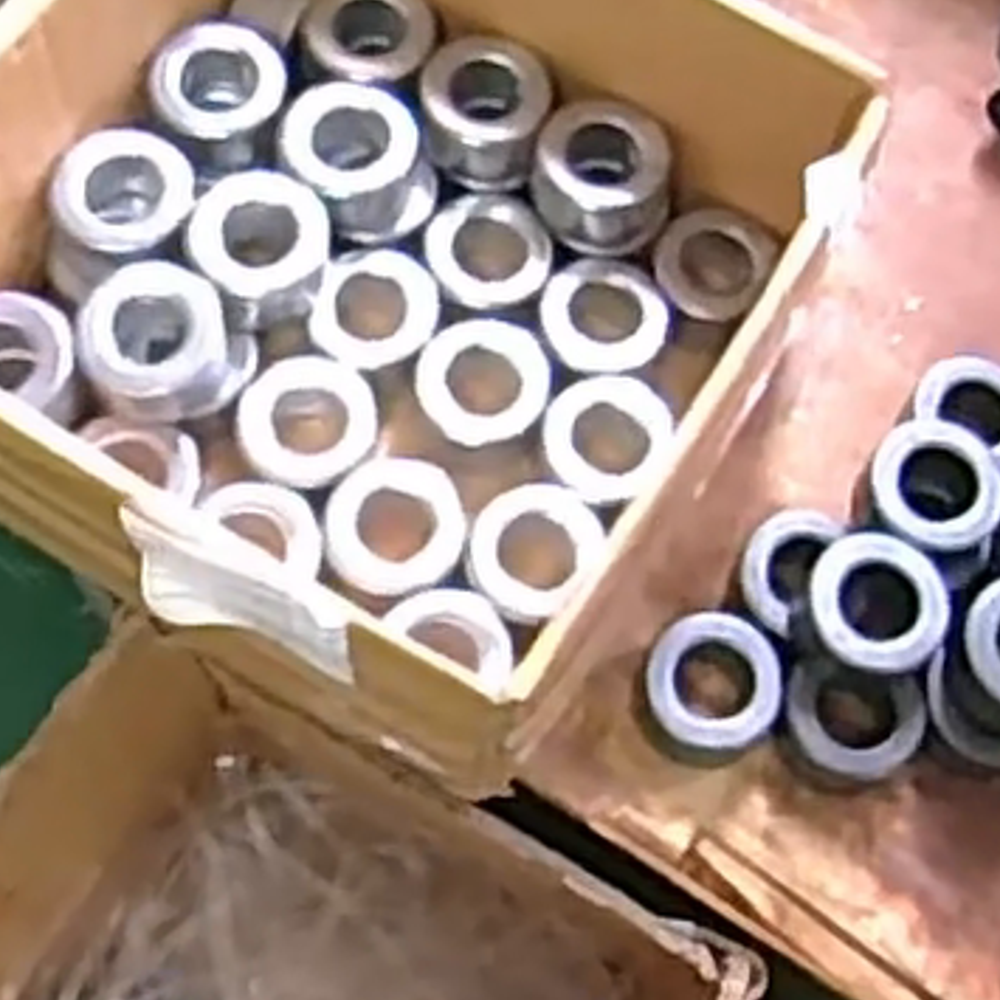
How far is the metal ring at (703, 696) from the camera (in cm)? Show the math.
Edges: (711, 608), (711, 764)
Physical span ≈ 6.9 cm
Span in the image = 764 − 608 = 156 px
Focal length ≈ 1760 px
Depth = focal length × physical span ÷ span in the image = 1760 × 6.9 ÷ 156 = 77.8 cm
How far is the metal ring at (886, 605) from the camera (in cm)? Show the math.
Edges: (803, 608), (951, 608)
Physical span ≈ 6.4 cm
Span in the image = 951 − 803 = 148 px
Depth = focal length × physical span ÷ span in the image = 1760 × 6.4 ÷ 148 = 76.1 cm
